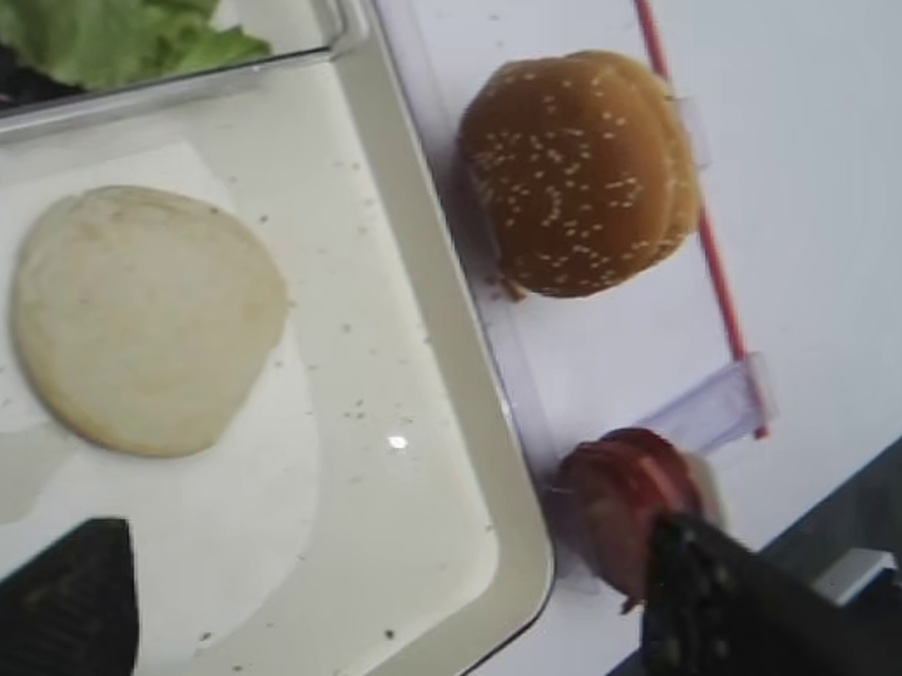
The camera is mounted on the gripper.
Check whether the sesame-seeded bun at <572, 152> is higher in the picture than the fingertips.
yes
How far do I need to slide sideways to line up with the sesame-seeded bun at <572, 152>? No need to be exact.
0.06m to the right
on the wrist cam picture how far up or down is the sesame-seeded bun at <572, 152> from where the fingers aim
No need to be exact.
0.04m up
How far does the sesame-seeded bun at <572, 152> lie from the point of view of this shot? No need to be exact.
0.29m
